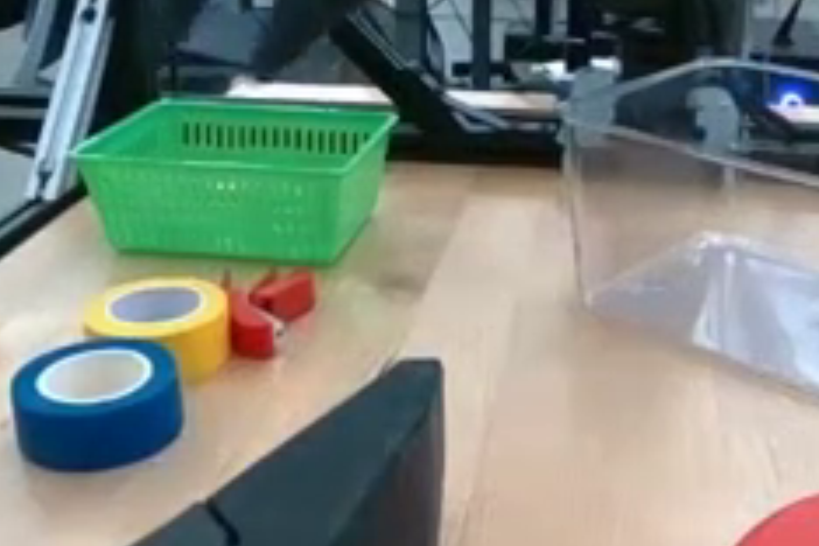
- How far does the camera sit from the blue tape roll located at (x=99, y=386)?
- The camera is 44 cm from the blue tape roll located at (x=99, y=386).
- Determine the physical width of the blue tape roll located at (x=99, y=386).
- About 6 cm, judging by the image.
